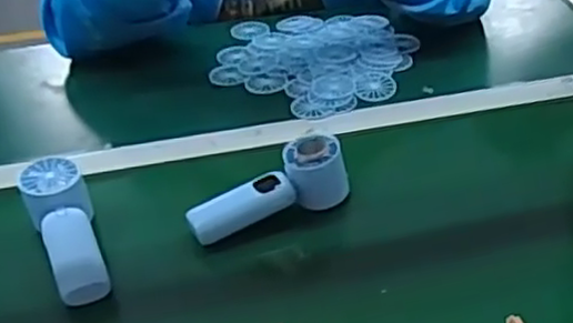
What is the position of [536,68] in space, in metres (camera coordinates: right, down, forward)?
(0.363, -0.135, 1.059)

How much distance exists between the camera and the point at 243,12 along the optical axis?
1092mm

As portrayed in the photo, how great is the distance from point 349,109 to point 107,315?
1.170 feet

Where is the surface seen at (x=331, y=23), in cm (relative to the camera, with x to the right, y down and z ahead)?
(6.4, -18.2, 102.6)

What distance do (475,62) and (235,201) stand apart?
43.0 centimetres

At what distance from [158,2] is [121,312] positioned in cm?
41.6

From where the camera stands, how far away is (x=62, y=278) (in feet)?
2.08

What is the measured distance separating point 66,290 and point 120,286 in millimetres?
53

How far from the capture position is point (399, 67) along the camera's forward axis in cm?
91.7

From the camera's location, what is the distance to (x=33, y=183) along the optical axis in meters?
0.70

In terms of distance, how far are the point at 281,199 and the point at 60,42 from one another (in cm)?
42.5

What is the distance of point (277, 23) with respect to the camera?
104.2 centimetres

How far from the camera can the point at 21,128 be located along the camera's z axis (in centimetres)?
118.7

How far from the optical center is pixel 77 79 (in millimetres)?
983

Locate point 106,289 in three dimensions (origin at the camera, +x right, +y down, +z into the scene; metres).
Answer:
(-0.147, 0.107, 0.634)

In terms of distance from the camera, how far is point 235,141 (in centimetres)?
80.8

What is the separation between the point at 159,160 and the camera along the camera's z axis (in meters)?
0.79
